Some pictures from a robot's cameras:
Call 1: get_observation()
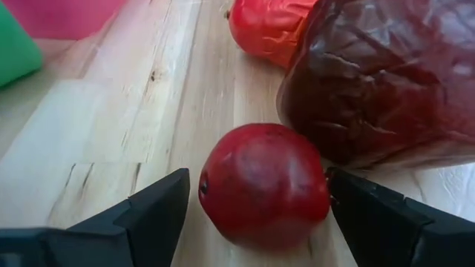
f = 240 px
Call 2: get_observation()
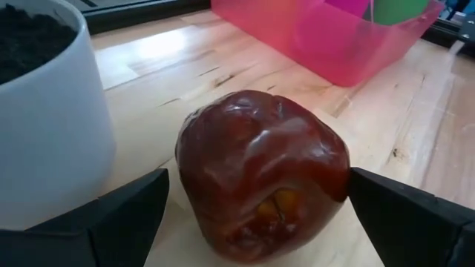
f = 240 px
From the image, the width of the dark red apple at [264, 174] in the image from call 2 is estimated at 6.8 cm.
